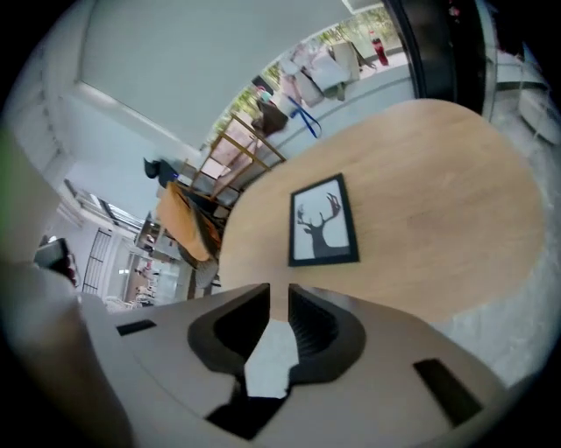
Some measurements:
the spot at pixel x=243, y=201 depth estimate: 60 cm.
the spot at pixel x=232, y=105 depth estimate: 84 cm.
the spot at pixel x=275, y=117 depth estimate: 76 cm.
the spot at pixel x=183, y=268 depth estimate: 161 cm.
